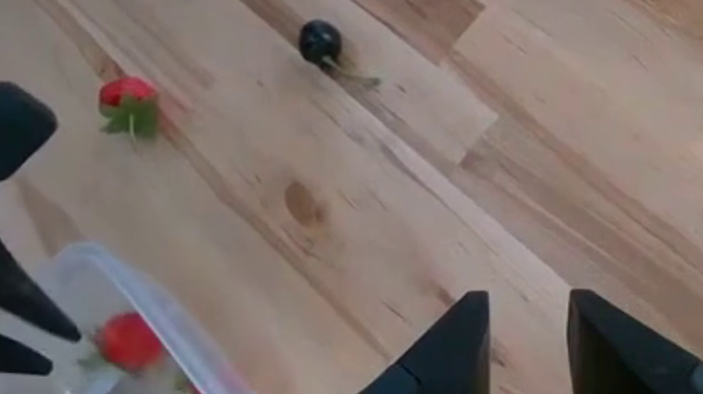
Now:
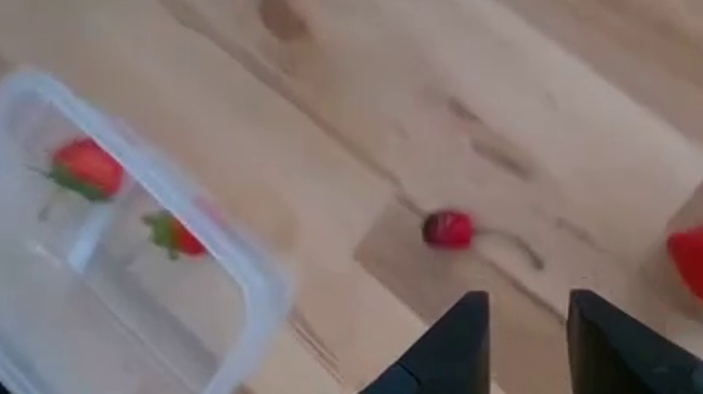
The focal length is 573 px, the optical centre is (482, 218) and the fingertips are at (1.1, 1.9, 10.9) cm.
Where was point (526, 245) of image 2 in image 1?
out of view
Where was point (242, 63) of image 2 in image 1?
[268, 241]
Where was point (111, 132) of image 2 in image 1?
[145, 293]
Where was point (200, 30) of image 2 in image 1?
[236, 209]
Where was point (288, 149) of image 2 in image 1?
[296, 319]
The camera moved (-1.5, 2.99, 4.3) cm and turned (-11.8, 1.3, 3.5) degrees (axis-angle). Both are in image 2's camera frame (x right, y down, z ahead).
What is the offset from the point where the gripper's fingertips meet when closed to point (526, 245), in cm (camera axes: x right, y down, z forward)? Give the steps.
Match in image 1: out of view, so can't triangulate
Depth by eye ≈ 25.1 cm
Right of the camera = (x - centre x) · depth / focal length = (526 - 482) · 25.1 / 573 = 1.9 cm
Down from the camera = (y - centre y) · depth / focal length = (245 - 218) · 25.1 / 573 = 1.2 cm
Offset = (right, down, depth) - fingertips = (1.9, 1.2, 25.1) - (1.1, 1.9, 10.9) = (0.8, -0.7, 14.2) cm
Is that point where the fingertips would close? no
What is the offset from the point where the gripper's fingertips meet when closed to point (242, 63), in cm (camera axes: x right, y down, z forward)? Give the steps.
Match in image 1: (268, 241)
Lens distortion: small
Corrected for the turn = (268, 241) rotated by (11.8, -1.3, -3.5) degrees = (249, 136)
Shift in y = 136 - 63 = 73 px
Pixels from centre = 136 - 218 = -82 px
Depth = (focal length · move down - pixels from centre · move ahead) / shift = (573 · 2.99 - (-82) · 4.3) / 73 = (1713.27 - (-352.6)) / 73 = 2065.87 / 73 = 28.3 cm
Right of the camera = (x - centre x) · depth / focal length = (242 - 482) · 28.3 / 573 = -11.9 cm
Down from the camera = (y - centre y) · depth / focal length = (63 - 218) · 28.3 / 573 = -7.7 cm
Offset = (right, down, depth) - fingertips = (-11.9, -7.7, 28.3) - (1.1, 1.9, 10.9) = (-13.0, -9.6, 17.4) cm
Is that point where the fingertips would close? no
